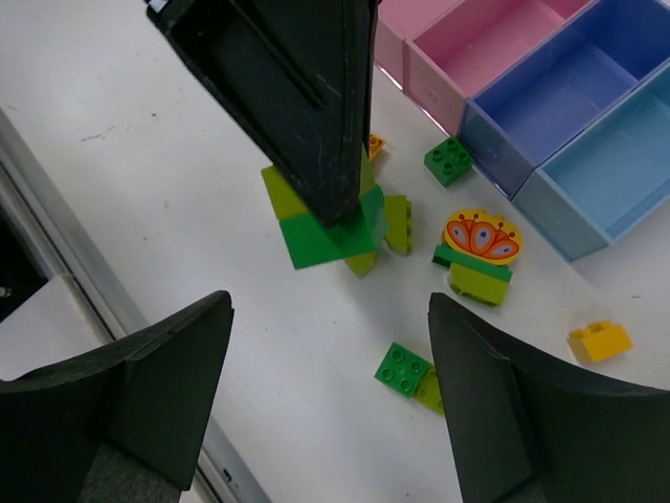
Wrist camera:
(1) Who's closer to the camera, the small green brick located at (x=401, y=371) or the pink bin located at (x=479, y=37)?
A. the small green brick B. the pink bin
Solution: A
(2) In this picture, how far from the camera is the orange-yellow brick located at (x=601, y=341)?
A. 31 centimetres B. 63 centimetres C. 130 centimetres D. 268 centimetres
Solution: A
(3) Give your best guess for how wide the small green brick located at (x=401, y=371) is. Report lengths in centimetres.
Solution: 3 centimetres
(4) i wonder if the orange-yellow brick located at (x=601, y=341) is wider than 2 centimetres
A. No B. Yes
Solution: B
